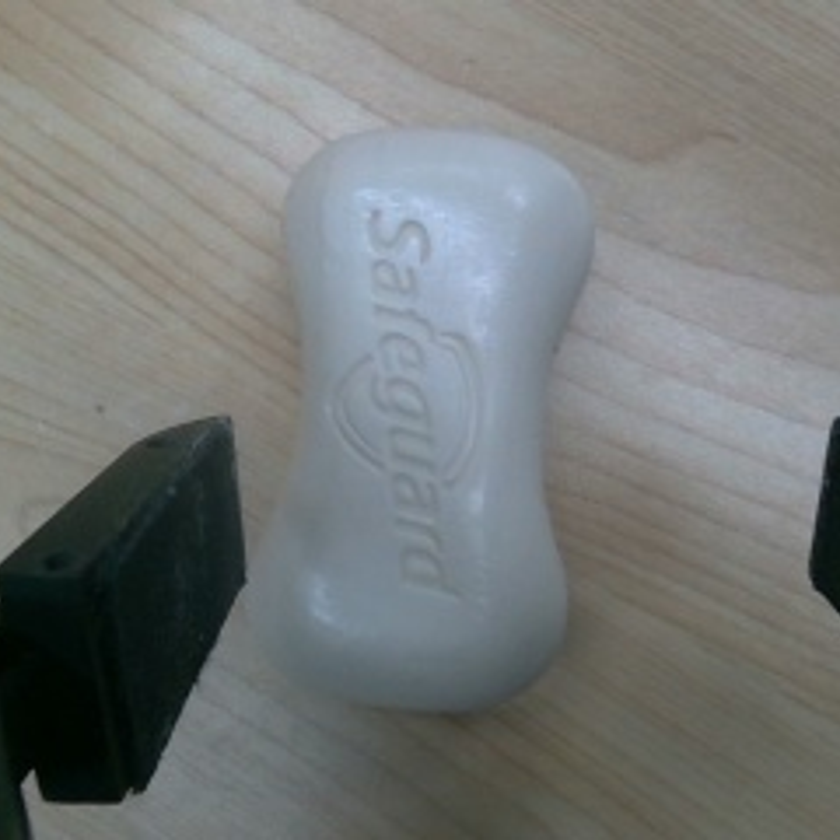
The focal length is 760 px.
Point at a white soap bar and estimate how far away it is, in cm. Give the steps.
Location: (411, 586)
Edge pixels: (401, 704), (439, 135)
Size in pixels = √((439 - 401)² + (704 - 135)²) = 570 px
Actual size ≈ 9.0 cm
Distance = focal length · actual size / size in pixels = 760 · 9.0 / 570 = 12.0 cm
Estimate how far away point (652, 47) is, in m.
0.144
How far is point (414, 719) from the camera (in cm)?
14.0
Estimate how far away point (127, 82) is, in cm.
14.7
